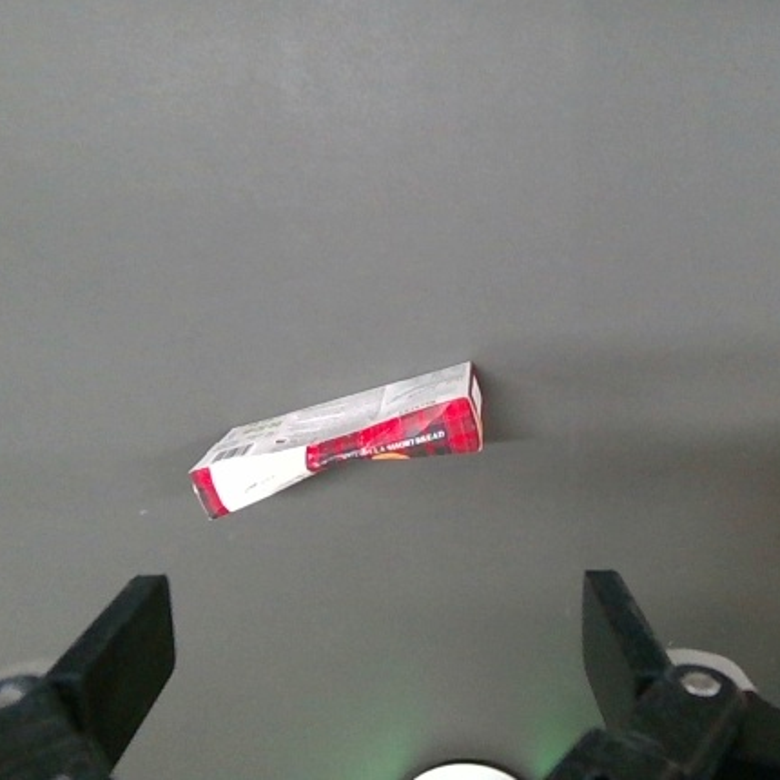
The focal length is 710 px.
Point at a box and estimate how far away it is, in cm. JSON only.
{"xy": [425, 416], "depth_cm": 48.4}
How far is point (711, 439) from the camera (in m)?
0.581
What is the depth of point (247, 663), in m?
0.669
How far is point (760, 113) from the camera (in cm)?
51.5
